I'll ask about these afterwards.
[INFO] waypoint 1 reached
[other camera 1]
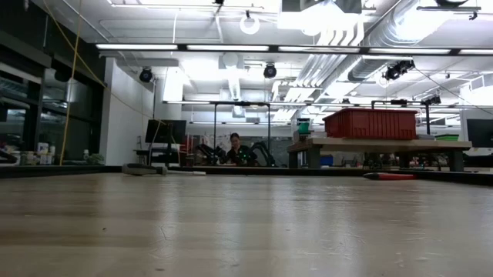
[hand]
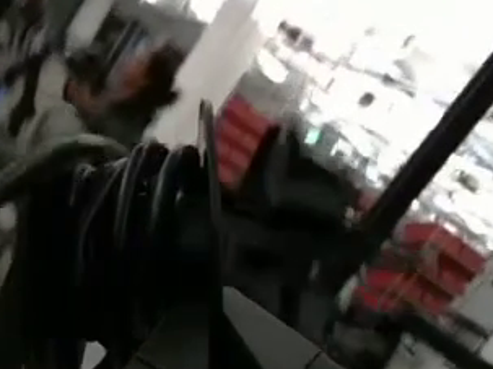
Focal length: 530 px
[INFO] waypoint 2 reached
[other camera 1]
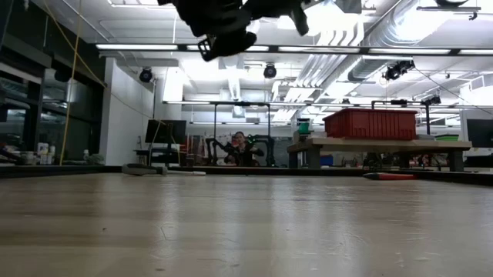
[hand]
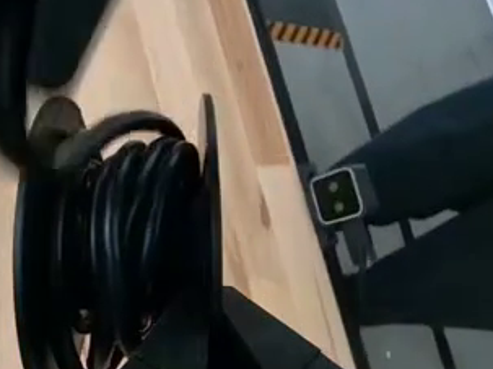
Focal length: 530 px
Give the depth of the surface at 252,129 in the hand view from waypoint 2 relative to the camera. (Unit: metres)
0.48 metres
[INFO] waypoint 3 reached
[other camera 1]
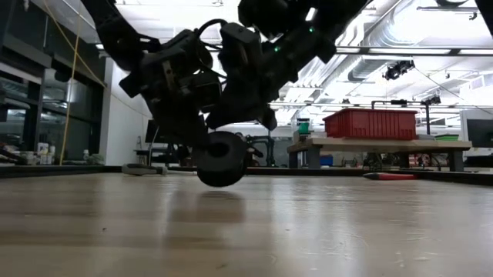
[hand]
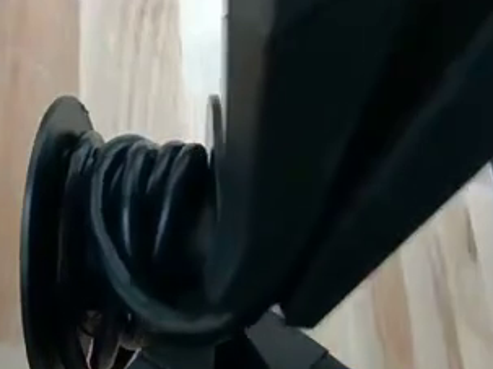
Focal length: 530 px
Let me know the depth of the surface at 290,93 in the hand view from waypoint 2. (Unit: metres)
0.54 metres
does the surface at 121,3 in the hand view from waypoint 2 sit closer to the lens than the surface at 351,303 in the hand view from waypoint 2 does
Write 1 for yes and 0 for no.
1
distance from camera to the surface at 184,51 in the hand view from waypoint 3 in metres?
0.21 metres
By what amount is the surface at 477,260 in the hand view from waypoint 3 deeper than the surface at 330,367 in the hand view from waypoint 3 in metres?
0.27 metres
